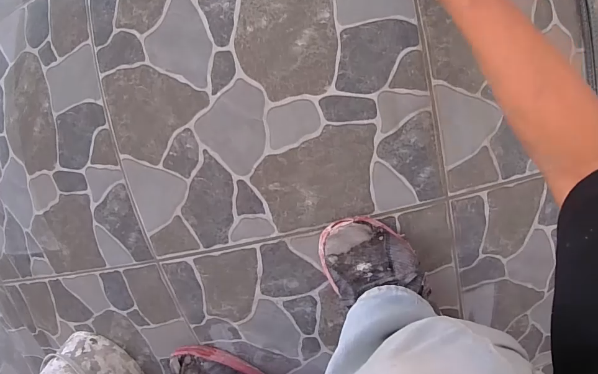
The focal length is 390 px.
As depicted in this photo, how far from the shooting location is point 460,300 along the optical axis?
0.513 metres

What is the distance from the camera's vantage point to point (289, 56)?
1.364 feet

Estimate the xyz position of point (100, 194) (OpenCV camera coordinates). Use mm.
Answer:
(-280, 14, 484)

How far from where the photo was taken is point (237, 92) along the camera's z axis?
17.06 inches

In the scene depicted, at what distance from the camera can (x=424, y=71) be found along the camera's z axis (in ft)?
1.353

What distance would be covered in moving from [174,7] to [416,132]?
32.9 centimetres

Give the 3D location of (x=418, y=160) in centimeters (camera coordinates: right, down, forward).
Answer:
(14.4, -3.2, 44.6)

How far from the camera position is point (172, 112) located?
445mm

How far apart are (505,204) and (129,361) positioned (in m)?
0.647

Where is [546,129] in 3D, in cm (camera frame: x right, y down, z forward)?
(18.1, -4.2, 23.9)

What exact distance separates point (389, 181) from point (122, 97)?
1.161 ft

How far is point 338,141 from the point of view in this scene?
44.4 cm

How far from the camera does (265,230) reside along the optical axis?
1.598ft

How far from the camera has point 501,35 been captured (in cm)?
25.9

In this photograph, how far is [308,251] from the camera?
0.488 meters

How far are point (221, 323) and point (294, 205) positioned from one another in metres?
0.222
